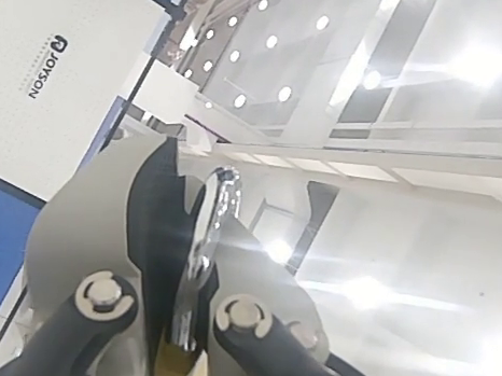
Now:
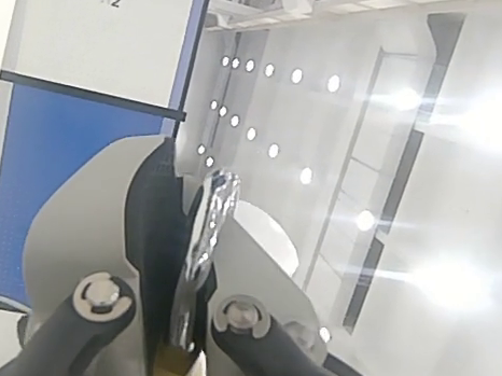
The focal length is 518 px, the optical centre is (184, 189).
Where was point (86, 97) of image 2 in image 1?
out of view
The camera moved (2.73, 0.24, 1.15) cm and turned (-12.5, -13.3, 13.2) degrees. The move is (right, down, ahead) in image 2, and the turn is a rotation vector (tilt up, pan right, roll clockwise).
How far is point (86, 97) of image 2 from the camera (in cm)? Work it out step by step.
In image 1: out of view, so can't triangulate
Depth by eye ≈ 310.5 cm
